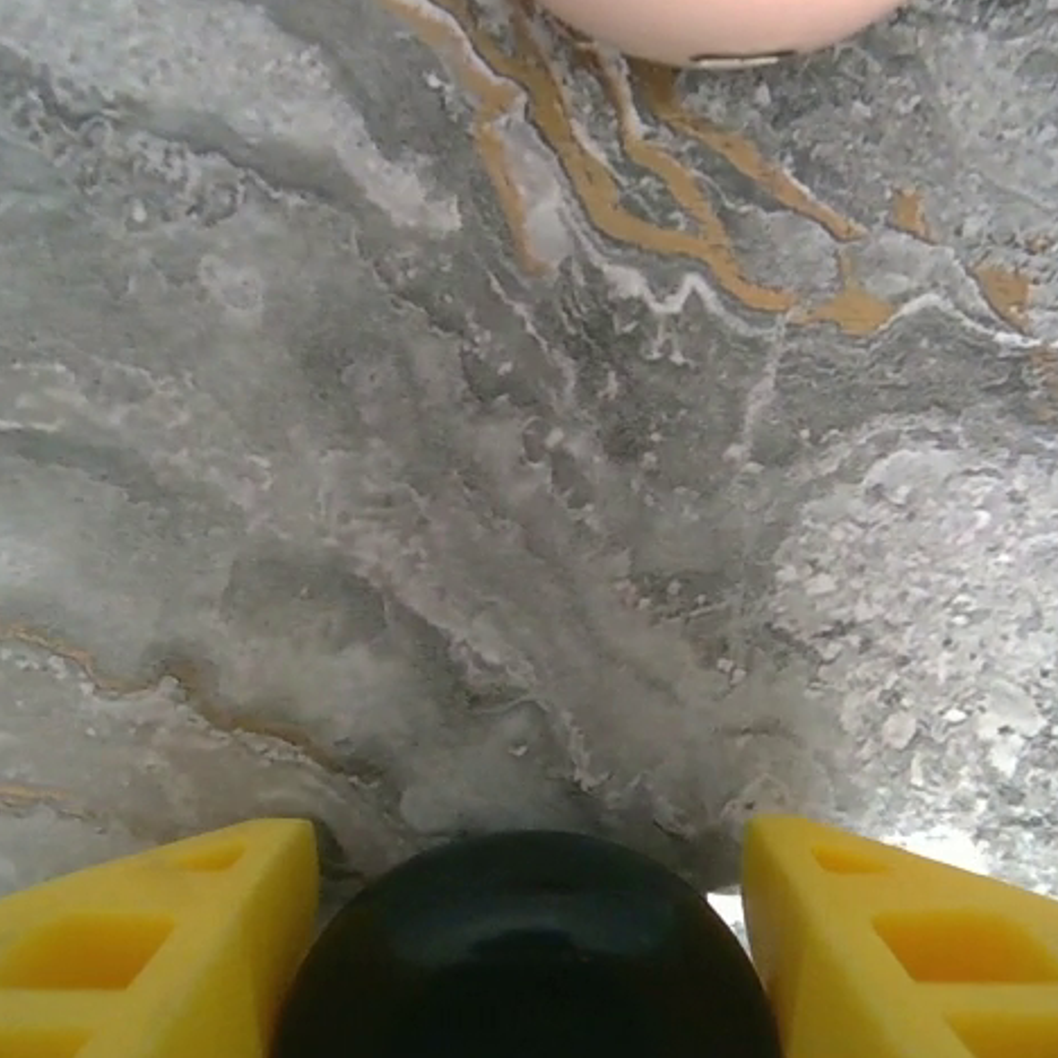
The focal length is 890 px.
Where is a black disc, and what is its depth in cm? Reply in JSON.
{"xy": [527, 948], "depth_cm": 7.1}
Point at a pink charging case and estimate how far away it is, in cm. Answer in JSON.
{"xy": [677, 25], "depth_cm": 7.1}
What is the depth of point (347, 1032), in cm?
7.1
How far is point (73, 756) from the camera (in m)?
0.094
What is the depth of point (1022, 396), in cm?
9.2
